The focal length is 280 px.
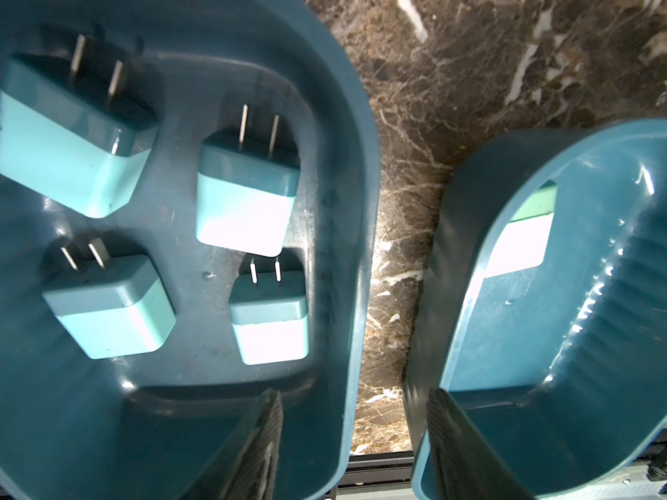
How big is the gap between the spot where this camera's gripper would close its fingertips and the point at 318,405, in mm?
120

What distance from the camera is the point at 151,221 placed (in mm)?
155

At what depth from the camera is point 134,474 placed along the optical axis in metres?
0.18

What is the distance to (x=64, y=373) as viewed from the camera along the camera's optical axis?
0.542 ft

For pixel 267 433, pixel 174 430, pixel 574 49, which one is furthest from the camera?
pixel 174 430

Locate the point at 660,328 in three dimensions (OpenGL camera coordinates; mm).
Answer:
(208, -47, -165)

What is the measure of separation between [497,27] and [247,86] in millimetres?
118

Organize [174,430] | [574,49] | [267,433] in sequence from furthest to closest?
[174,430], [574,49], [267,433]

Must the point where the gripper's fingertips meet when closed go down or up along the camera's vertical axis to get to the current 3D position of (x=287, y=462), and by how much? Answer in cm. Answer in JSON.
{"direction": "down", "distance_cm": 8.0}

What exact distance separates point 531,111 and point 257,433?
0.18 metres

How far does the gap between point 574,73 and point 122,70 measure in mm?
209

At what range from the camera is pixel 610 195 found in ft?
0.54

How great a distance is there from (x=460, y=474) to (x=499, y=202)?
79 mm

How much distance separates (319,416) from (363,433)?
0.299 feet

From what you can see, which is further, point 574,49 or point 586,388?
point 586,388

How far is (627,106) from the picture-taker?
0.463 ft

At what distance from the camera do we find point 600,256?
0.18 metres

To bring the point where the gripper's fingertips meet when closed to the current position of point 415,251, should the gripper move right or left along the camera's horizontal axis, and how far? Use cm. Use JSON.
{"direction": "right", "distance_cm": 4.6}

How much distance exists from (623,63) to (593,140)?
101mm

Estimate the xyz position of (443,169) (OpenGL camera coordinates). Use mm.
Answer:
(61, 42, -152)

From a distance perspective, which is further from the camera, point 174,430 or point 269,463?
point 174,430

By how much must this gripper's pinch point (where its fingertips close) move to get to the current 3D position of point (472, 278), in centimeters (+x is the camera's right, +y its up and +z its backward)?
(4.7, 3.8, -0.9)

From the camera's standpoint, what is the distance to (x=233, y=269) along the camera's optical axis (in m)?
0.17

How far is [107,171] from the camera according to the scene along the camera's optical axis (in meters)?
0.12

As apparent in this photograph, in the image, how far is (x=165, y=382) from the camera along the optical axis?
0.21 metres

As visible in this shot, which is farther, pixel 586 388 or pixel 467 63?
pixel 586 388

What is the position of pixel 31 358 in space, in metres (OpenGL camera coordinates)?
(-0.146, -0.049, -0.147)
